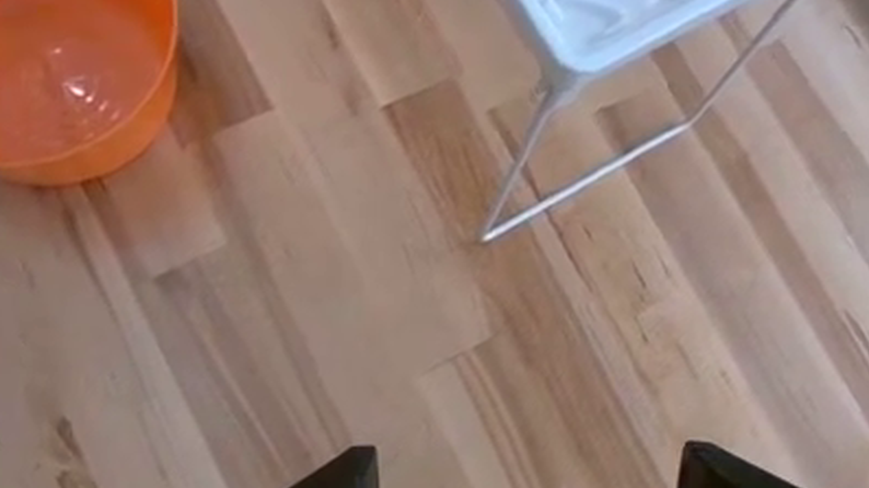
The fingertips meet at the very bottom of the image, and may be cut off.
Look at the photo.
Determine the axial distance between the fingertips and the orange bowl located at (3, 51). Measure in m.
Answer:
0.232 meters
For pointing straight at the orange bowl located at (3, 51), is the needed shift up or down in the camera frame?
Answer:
Up
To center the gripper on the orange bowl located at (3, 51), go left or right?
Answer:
Left
